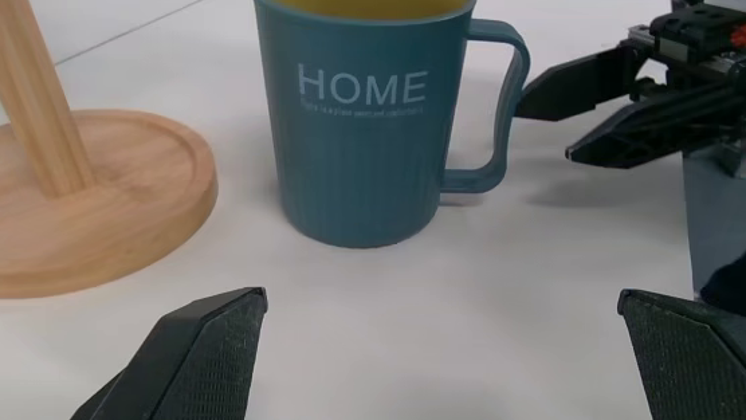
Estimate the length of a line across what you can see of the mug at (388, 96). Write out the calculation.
True size ≈ 10.3 cm
Endpoints: (270, 113), (525, 78)
Apparent size = √((525 − 270)² + (113 − 78)²) = 257 px
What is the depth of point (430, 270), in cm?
22.0
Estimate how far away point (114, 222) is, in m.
0.21
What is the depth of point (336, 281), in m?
0.21
